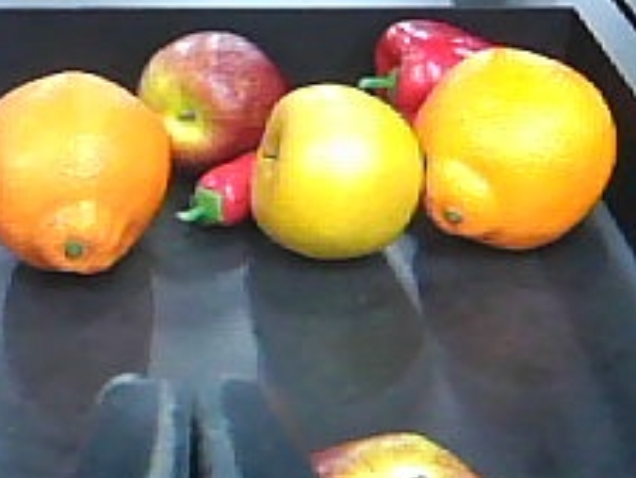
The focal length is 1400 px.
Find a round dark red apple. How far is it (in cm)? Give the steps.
Pixel: (210, 86)
Edge pixels: (183, 37), (246, 148)
Size in pixels = √((246 − 183)² + (148 − 37)²) = 128 px
Real size ≈ 6.8 cm
Distance from the camera = focal length × real size / size in pixels = 1400 × 6.8 / 128 = 74.4 cm
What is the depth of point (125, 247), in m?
0.656
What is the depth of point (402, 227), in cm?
66.4
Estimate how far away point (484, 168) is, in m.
0.648
